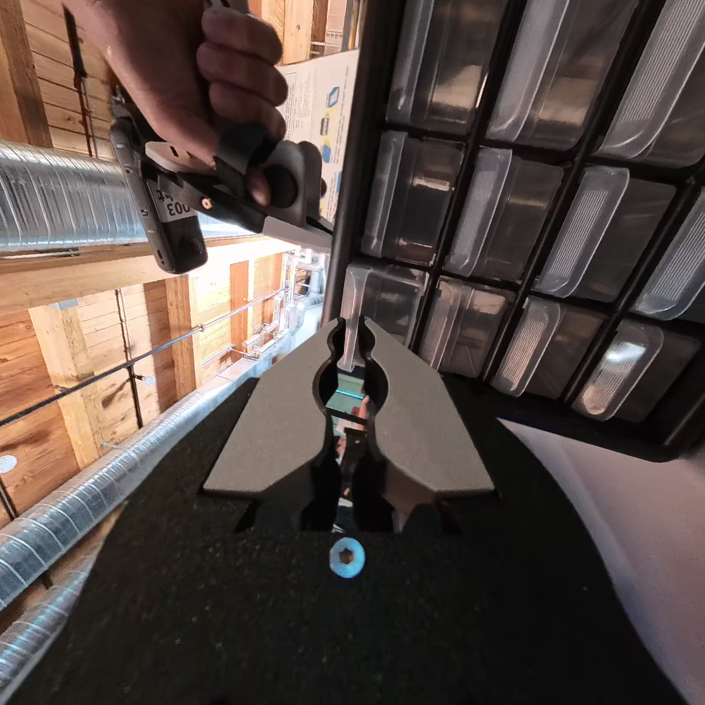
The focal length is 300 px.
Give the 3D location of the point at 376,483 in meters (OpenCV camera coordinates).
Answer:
(0.006, 0.035, 0.079)

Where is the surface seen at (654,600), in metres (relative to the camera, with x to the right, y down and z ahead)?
(0.161, 0.132, 0.158)

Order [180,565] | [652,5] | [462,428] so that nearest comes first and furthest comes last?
1. [180,565]
2. [462,428]
3. [652,5]

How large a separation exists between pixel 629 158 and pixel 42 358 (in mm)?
3405

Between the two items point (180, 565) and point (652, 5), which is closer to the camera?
point (180, 565)

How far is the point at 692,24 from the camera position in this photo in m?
0.102

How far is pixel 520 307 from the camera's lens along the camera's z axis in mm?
158

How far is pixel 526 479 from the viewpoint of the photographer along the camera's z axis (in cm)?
6.7

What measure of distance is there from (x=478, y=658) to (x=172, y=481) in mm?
64

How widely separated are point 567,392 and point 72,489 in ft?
10.982

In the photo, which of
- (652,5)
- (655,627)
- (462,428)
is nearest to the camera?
(462,428)

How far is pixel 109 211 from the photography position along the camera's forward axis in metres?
1.715

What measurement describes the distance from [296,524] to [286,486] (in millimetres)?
22

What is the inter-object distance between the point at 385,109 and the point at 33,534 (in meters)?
3.223

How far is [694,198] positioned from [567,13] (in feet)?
0.299

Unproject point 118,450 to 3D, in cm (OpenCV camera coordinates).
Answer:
(-215.9, 90.5, 272.4)

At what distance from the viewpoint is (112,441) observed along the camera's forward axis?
316.7 centimetres

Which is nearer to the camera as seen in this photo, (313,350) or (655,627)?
(313,350)

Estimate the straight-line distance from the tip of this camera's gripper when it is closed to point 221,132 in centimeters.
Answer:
14.8

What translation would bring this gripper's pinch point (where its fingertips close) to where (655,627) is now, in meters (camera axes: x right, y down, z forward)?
(0.157, 0.157, 0.001)

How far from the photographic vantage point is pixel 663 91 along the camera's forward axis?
11.0 cm

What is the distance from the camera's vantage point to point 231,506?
61 millimetres

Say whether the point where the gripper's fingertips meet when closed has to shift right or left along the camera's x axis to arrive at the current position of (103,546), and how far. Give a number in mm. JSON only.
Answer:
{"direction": "left", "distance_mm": 47}

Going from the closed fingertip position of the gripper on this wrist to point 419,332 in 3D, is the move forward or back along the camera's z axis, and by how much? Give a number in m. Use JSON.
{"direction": "forward", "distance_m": 0.021}

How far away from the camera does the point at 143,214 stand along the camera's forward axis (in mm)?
241

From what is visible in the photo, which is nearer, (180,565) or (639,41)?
(180,565)

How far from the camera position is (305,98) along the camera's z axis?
0.500 meters
